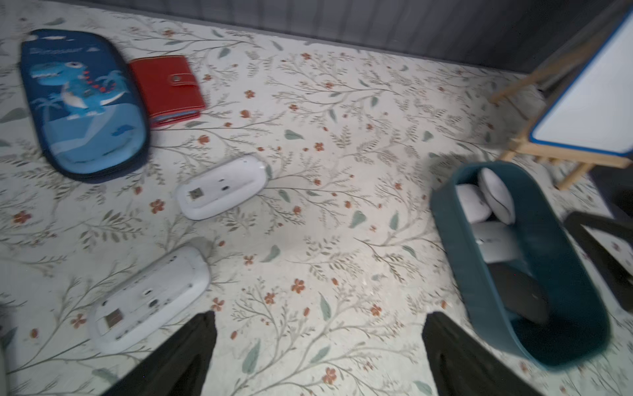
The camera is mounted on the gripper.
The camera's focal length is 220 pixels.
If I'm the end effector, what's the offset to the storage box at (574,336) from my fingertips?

Right by 33.3cm, down by 19.0cm and forward by 11.6cm.

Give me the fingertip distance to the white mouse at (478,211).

Roughly 35.1cm.

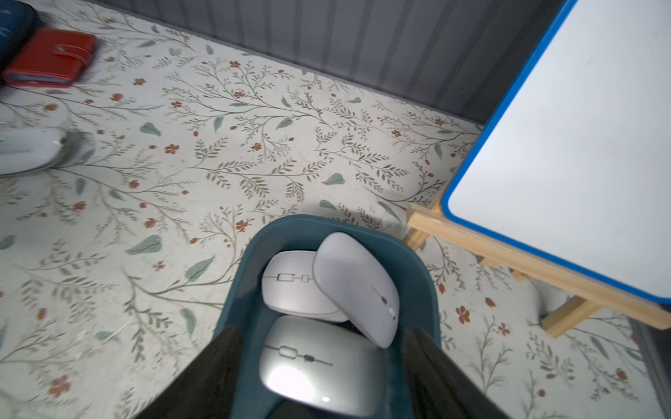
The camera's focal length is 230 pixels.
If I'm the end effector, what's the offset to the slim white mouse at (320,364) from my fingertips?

Left by 0.5cm, down by 10.9cm and forward by 5.7cm.

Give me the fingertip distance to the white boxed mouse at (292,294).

Roughly 13.0cm.

